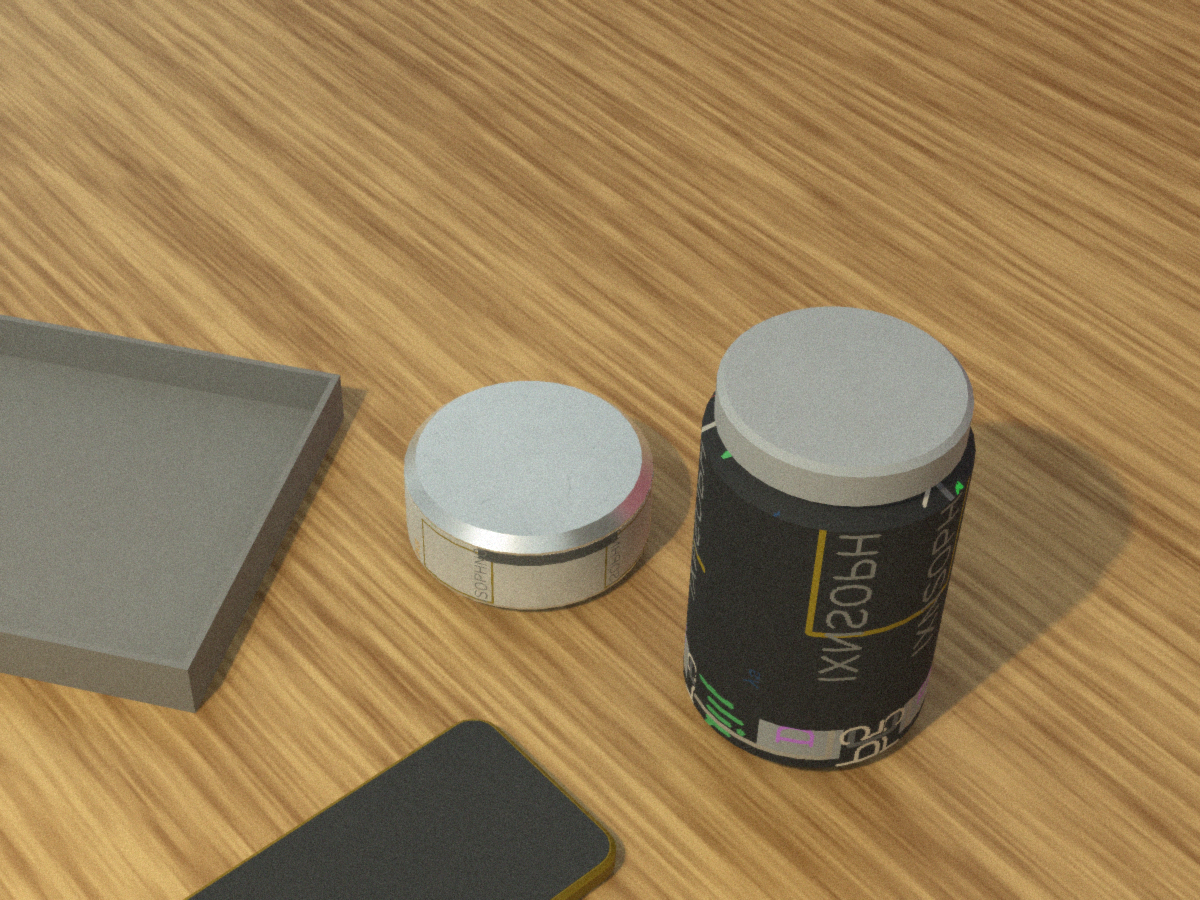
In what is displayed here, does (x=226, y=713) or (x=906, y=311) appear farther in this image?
(x=906, y=311)

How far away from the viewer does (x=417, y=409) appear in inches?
28.96

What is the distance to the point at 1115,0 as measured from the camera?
96.7cm

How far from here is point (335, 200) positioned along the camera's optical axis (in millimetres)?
831

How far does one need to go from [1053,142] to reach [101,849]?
52.0 cm

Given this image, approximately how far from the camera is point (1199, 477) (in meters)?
0.718

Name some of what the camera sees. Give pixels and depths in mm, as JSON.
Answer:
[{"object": "can", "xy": [528, 494], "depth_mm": 654}]

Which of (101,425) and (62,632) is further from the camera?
(101,425)

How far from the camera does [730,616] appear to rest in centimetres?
58.1

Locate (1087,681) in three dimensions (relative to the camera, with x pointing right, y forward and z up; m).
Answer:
(0.160, 0.646, -0.076)

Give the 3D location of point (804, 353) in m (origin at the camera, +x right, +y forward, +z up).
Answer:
(0.059, 0.563, 0.028)

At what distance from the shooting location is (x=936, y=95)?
901 millimetres

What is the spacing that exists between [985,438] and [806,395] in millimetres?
201

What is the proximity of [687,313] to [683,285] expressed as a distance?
18mm

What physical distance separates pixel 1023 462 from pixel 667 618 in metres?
0.155

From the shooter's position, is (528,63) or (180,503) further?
(528,63)

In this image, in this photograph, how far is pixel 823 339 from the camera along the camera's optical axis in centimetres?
56.8

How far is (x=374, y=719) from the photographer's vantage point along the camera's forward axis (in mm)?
627
